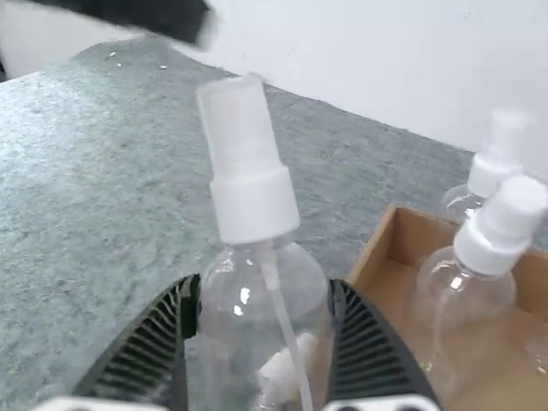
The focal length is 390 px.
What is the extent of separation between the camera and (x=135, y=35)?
27.15 inches

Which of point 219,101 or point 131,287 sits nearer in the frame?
point 219,101

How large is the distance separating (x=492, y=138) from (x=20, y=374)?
29.4 centimetres

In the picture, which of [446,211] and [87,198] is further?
[87,198]

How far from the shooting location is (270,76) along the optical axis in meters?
0.55

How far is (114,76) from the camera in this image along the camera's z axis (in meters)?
0.57

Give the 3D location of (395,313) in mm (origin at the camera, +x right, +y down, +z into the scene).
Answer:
(83, 74, 269)

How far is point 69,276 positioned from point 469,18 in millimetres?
413

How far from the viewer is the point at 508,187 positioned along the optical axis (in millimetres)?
136

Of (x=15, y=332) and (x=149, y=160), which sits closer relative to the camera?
(x=15, y=332)

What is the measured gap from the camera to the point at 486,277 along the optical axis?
6.21 inches

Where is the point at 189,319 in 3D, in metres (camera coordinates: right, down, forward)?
(-0.024, 0.032, 0.112)

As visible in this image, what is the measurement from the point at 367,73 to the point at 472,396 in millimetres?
353

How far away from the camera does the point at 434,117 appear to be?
0.44 meters

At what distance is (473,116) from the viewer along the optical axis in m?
0.41

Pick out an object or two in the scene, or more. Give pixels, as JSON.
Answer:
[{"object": "clear bottle", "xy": [255, 304]}]

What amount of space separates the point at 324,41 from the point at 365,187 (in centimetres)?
20.3

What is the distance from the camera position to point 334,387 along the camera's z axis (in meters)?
0.08
